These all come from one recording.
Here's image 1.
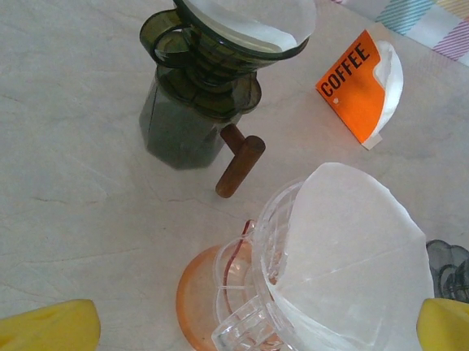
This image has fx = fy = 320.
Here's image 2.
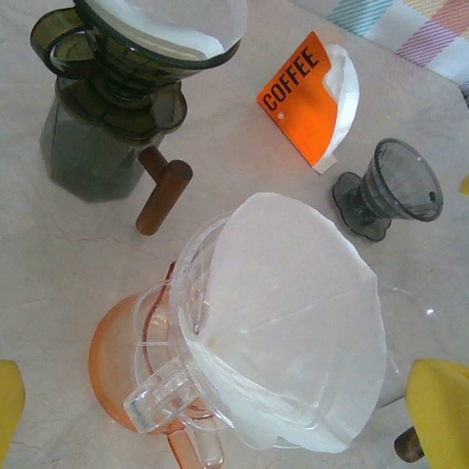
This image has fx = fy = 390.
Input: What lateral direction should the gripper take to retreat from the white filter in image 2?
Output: left
